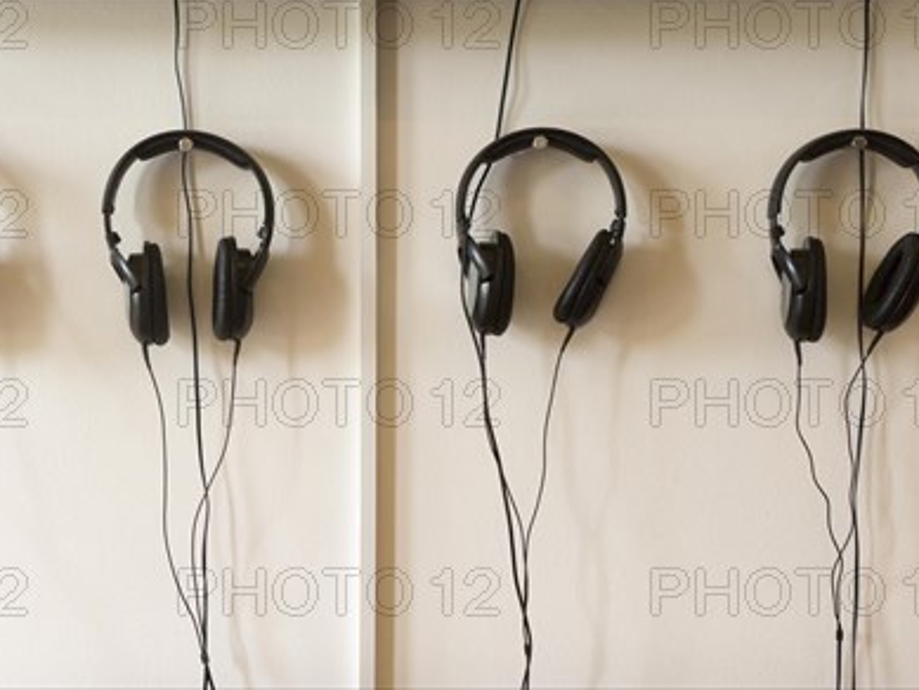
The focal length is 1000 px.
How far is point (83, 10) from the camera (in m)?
1.00
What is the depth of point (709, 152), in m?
1.02
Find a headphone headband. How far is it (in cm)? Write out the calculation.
Position in the image: (537, 142)
Endpoints: (464, 171), (620, 173)
Apparent size = √((620 − 464)² + (173 − 171)²) = 156 px
Actual size ≈ 15.0 cm
Distance = focal length × actual size / apparent size = 1000 × 15.0 / 156 = 96.2 cm
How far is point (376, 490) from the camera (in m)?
1.02
